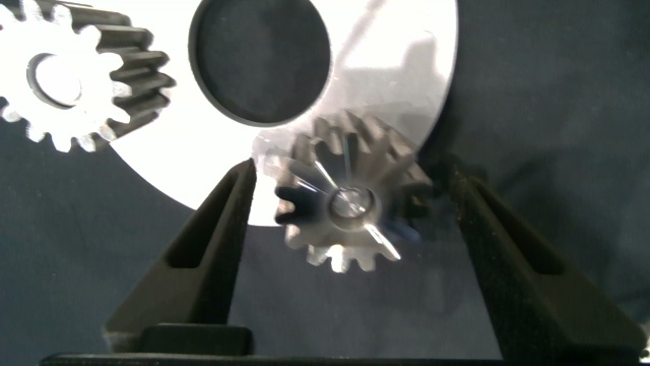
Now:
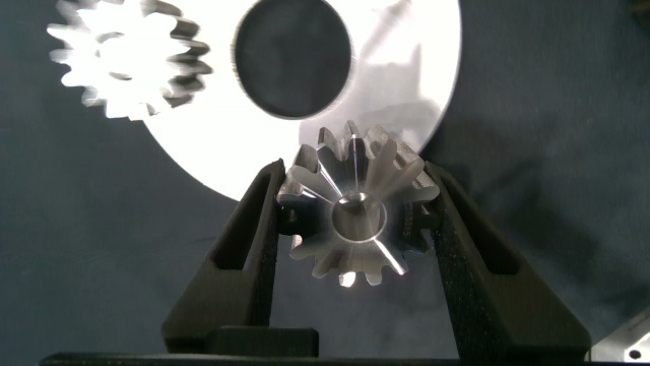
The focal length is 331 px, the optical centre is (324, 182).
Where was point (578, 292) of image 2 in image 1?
hidden
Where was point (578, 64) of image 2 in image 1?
[584, 46]
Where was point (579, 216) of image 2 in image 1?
[589, 211]
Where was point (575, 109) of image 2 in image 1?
[582, 96]
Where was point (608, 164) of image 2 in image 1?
[621, 154]
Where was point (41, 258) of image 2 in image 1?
out of view
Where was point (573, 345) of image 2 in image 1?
on the gripper
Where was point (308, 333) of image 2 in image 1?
on the gripper
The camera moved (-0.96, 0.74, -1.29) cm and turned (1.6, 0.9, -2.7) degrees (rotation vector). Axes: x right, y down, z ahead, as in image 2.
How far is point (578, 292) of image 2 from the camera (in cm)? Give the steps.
Same point in image 1: hidden, so can't triangulate
Depth ≈ 19.7 cm
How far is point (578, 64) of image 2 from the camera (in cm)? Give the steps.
Same point in image 1: (584, 46)
Lens distortion: small
With the camera's turn undone = (584, 46) rotated by (-1.6, -0.9, 2.7) degrees = (579, 70)
Parallax in y = 70 - 64 = 6 px, too small to triangulate
Depth ≈ 15.2 cm
